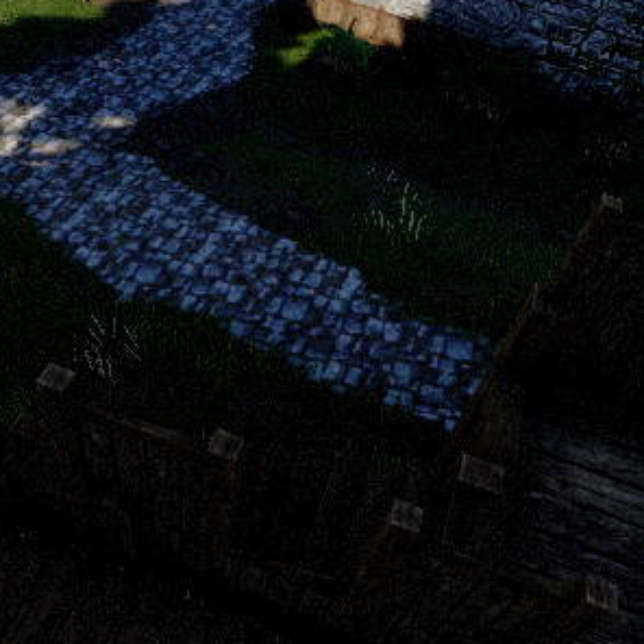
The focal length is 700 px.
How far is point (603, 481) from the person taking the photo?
6.40 m

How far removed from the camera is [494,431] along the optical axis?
6434 millimetres

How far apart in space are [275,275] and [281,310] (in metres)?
0.85

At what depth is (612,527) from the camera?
6161 mm

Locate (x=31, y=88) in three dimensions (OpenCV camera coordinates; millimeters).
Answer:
(-6905, -5618, 16041)

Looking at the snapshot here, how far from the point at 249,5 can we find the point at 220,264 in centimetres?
1087

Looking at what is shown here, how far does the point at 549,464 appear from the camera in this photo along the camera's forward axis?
21.1ft

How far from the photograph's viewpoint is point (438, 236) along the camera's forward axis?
1356 centimetres

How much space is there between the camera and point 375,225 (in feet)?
44.6

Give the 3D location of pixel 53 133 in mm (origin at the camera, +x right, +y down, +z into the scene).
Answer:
(-6012, -4276, 15234)

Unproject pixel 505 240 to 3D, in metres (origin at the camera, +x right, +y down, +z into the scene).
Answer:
(3.82, -1.76, 14.29)

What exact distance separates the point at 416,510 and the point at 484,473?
2665 mm

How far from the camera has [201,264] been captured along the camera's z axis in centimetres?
1271

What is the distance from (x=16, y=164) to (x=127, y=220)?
316 centimetres

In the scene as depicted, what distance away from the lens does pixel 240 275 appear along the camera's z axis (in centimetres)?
1252

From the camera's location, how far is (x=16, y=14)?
17.7 m
